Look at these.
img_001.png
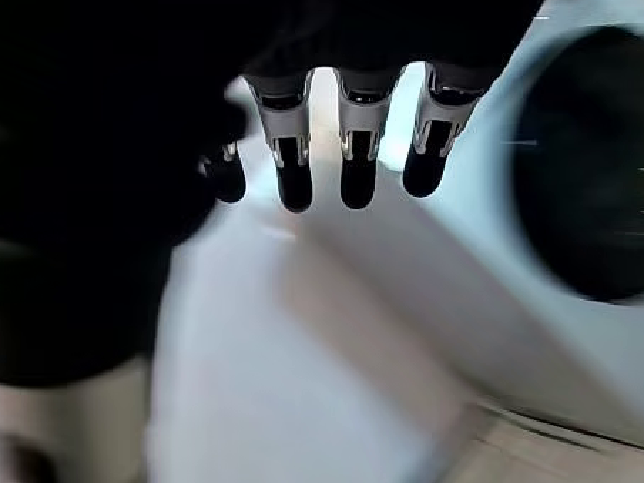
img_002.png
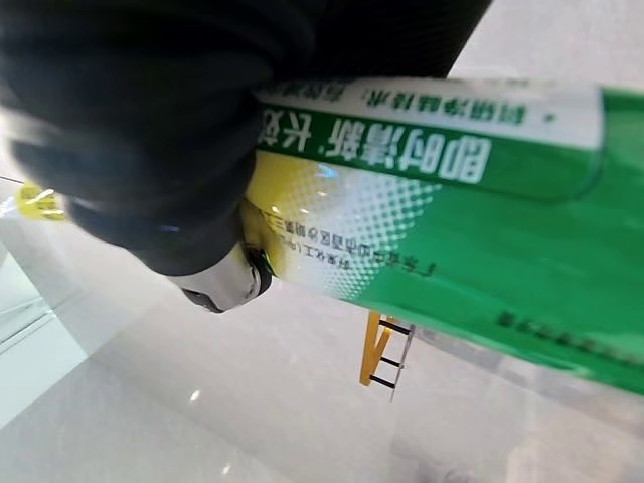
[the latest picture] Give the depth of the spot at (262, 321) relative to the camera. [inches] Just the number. 28.3
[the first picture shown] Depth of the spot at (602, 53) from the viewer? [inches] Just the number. 26.8
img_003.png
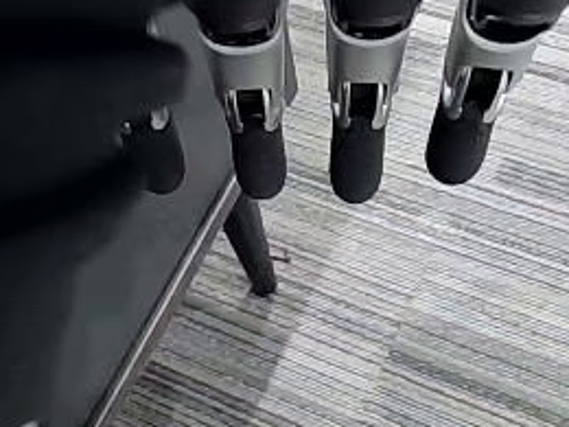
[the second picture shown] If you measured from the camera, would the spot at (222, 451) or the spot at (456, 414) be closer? spot at (456, 414)
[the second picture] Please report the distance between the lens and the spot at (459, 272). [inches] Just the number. 2.5
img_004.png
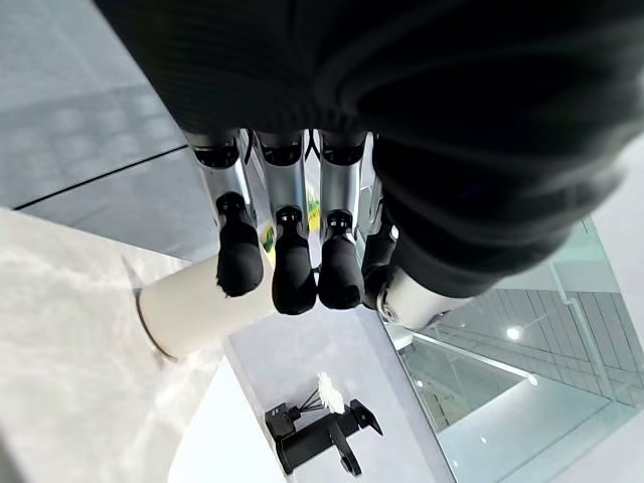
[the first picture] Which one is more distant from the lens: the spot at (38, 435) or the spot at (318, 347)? spot at (318, 347)
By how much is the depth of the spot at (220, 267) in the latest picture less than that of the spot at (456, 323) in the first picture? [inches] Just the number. 28.2
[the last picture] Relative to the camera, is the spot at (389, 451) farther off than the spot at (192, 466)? yes
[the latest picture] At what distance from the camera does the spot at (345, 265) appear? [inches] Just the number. 4.5
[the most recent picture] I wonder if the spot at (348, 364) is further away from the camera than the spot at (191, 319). yes
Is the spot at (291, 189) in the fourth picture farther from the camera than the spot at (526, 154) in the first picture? no
